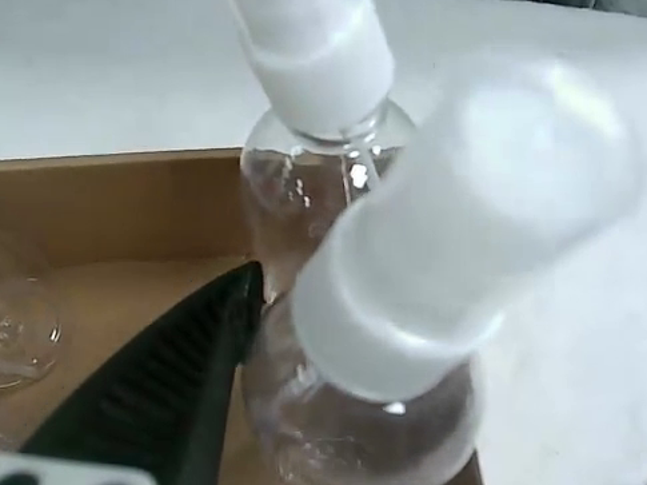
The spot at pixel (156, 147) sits 0.259 m from the camera.
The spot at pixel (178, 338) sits 0.108 m from the camera.
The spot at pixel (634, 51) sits 0.303 m from the camera.
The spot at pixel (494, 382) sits 0.200 m from the camera.
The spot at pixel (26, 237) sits 0.197 m from the camera.
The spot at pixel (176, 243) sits 0.211 m from the camera.
